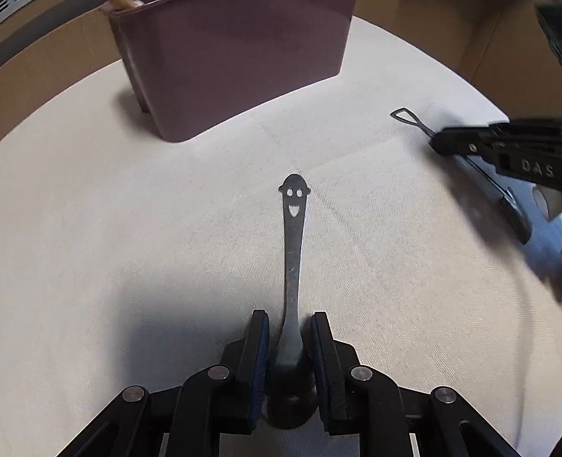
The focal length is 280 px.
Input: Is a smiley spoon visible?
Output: Yes
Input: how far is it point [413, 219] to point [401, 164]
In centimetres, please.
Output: 5 cm
